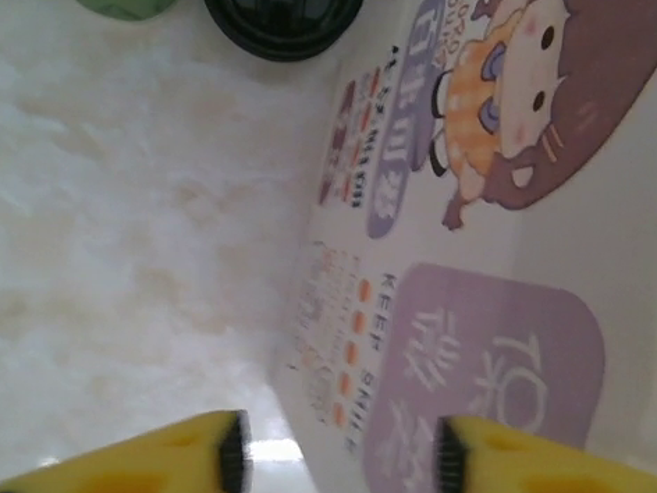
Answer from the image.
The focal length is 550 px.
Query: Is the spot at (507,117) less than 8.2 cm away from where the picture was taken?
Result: no
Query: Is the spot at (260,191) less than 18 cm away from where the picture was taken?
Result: no
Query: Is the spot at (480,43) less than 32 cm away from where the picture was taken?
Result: yes
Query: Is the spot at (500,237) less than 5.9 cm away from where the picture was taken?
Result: no
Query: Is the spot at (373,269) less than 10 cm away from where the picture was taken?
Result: no
